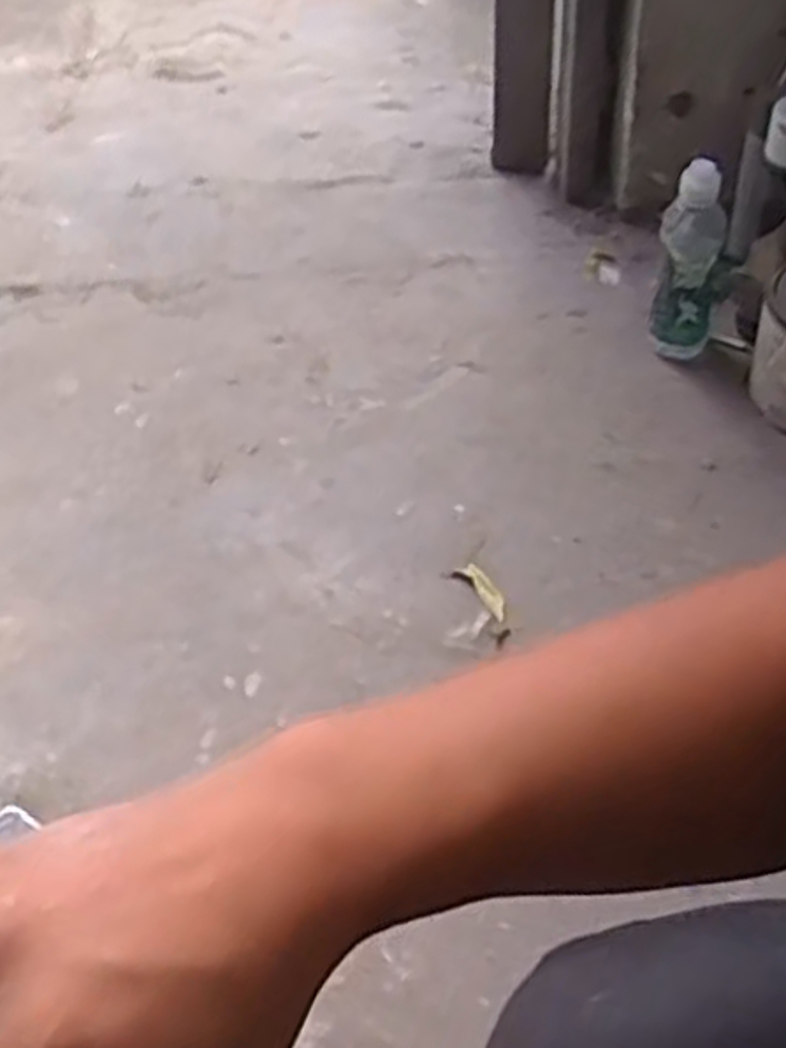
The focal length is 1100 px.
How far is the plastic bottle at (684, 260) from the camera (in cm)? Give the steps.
Endpoints: (704, 156), (673, 360)
Actual size ≈ 22.2 cm
Size in the image = √((704 - 673)² + (360 - 156)²) = 206 px
Distance = focal length · actual size / size in the image = 1100 · 22.2 / 206 = 118.5 cm
